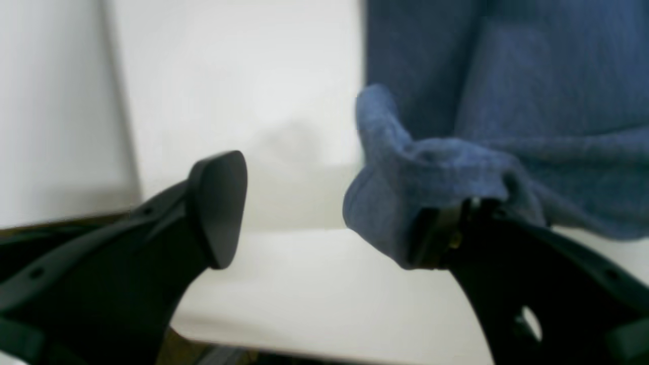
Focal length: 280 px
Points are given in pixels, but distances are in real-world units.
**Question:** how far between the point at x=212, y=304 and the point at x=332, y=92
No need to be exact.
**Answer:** 26 cm

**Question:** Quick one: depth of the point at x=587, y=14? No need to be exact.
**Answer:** 13 cm

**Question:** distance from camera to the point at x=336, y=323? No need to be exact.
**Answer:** 25 cm

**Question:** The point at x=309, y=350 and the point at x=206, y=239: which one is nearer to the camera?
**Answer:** the point at x=206, y=239

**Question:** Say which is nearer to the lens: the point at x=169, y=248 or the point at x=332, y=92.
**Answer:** the point at x=169, y=248

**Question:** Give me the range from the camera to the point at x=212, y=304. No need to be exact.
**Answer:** 30 cm

